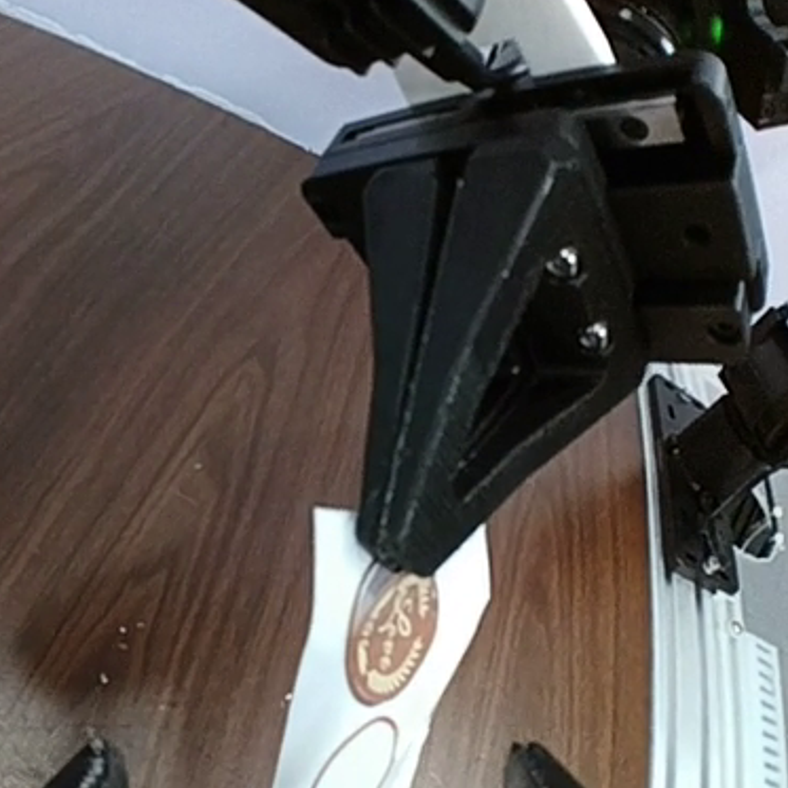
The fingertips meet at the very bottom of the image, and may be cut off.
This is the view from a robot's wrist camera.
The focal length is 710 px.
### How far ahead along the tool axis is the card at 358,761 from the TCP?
2.5 cm in the pointing direction.

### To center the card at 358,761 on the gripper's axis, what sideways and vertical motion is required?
It's 0.8 cm to the right and 2.7 cm down in the gripper's frame.

